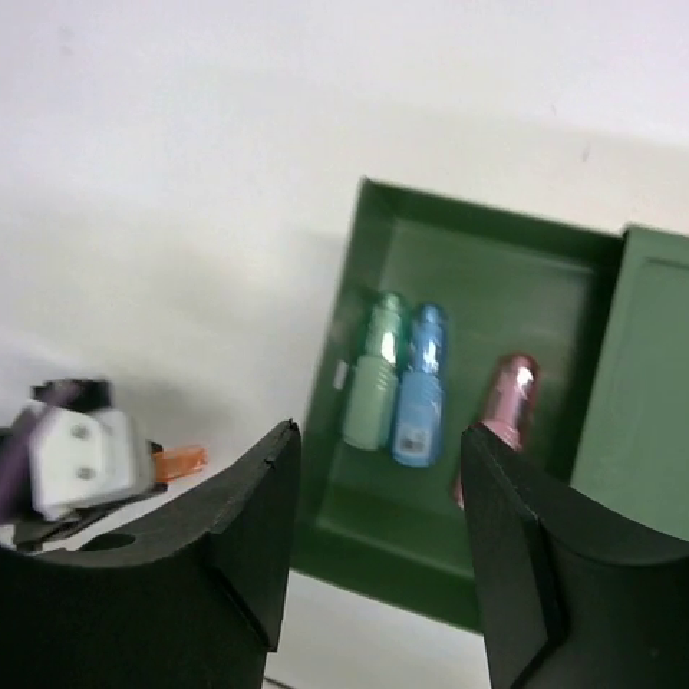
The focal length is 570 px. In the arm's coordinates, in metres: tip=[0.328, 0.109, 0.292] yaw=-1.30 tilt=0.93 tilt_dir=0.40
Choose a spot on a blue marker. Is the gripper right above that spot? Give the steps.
Blue marker: at (416, 434)
Spot straight below the gripper: (428, 409)
Offset right in the picture ≈ -0.006 m
Offset up in the picture ≈ -0.012 m
Picture right, in the arm's axes = (cos(yaw), sin(yaw)) = (cos(-1.30), sin(-1.30)) = (0.267, -0.964)
Picture up, in the arm's axes = (-sin(yaw), cos(yaw)) = (0.964, 0.267)
Move = offset right × picture right + offset up × picture up = -0.006 × (0.267, -0.964) + (-0.012) × (0.964, 0.267) = (-0.013, 0.003) m
New position = tip + move = (0.328, 0.109) + (-0.013, 0.003) = (0.315, 0.112) m
Distance to move = √((-0.013)² + 0.003²) = 0.013 m
Lined up (within 0.02 m)? 0.013 < 0.02, so yes
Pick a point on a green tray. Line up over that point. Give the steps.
Green tray: at (521, 283)
Spot straight below the gripper: (428, 409)
Offset right in the picture ≈ 0.050 m
Offset up in the picture ≈ 0.067 m
Picture right, in the arm's axes = (cos(yaw), sin(yaw)) = (cos(-1.30), sin(-1.30)) = (0.267, -0.964)
Picture up, in the arm's axes = (-sin(yaw), cos(yaw)) = (0.964, 0.267)
Move = offset right × picture right + offset up × picture up = 0.050 × (0.267, -0.964) + 0.067 × (0.964, 0.267) = (0.078, -0.030) m
New position = tip + move = (0.328, 0.109) + (0.078, -0.030) = (0.406, 0.079) m
Distance to move = √(0.078² + (-0.030)²) = 0.084 m
Lined up already (within 0.02 m)? 0.084 ≥ 0.02, so no
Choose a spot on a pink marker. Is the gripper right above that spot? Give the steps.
Pink marker: at (513, 398)
Spot straight below the gripper: (428, 409)
Offset right in the picture ≈ 0.043 m
Offset up in the picture ≈ 0.007 m
Picture right, in the arm's axes = (cos(yaw), sin(yaw)) = (cos(-1.30), sin(-1.30)) = (0.267, -0.964)
Picture up, in the arm's axes = (-sin(yaw), cos(yaw)) = (0.964, 0.267)
Move = offset right × picture right + offset up × picture up = 0.043 × (0.267, -0.964) + 0.007 × (0.964, 0.267) = (0.018, -0.040) m
New position = tip + move = (0.328, 0.109) + (0.018, -0.040) = (0.346, 0.069) m
Distance to move = √(0.018² + (-0.040)²) = 0.044 m
Lined up (within 0.02 m)? 0.044 ≥ 0.02, so no
